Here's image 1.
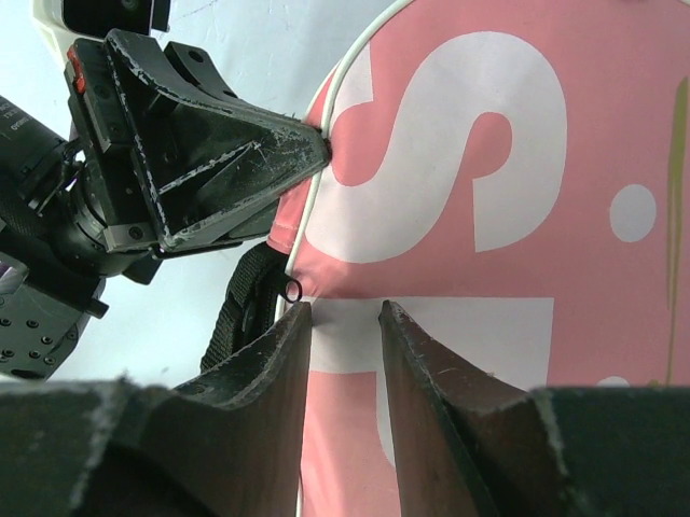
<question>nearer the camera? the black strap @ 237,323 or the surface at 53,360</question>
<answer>The black strap @ 237,323.</answer>
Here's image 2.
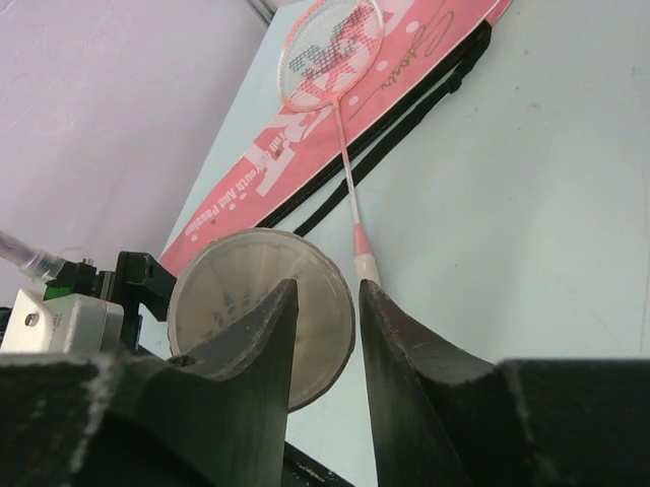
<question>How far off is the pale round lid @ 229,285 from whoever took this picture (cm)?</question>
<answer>17.0 cm.</answer>
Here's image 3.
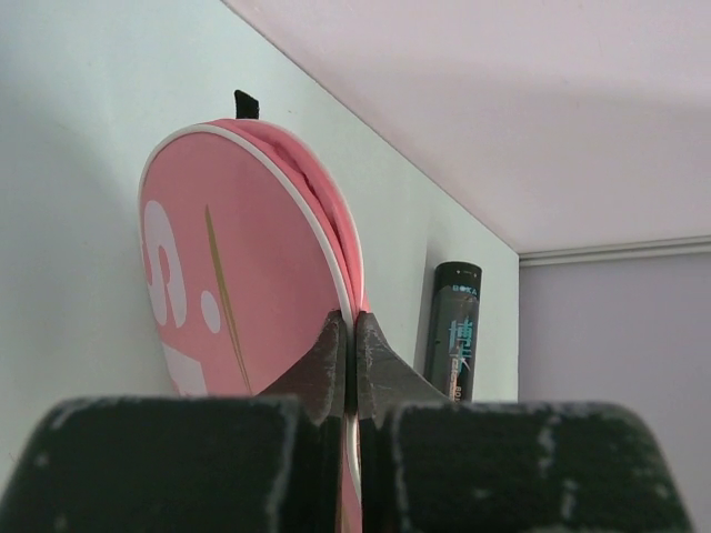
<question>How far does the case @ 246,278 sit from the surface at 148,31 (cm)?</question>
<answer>26.2 cm.</answer>
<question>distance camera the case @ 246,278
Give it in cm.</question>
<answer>17.8 cm.</answer>
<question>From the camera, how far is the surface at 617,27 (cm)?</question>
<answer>38.8 cm.</answer>
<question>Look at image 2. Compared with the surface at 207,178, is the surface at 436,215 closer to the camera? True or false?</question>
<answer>True.</answer>
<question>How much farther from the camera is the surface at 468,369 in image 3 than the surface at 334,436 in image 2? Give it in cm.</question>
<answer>18.0 cm.</answer>
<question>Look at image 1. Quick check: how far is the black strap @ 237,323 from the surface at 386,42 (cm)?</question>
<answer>11.6 cm.</answer>
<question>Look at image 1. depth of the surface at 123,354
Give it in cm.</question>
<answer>68.4 cm.</answer>
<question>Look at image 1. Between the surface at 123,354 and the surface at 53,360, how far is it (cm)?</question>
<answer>46.6 cm.</answer>
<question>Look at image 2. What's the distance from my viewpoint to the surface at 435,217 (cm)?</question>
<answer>43.7 cm.</answer>
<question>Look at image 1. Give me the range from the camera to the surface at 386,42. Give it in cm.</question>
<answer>14.0 cm.</answer>
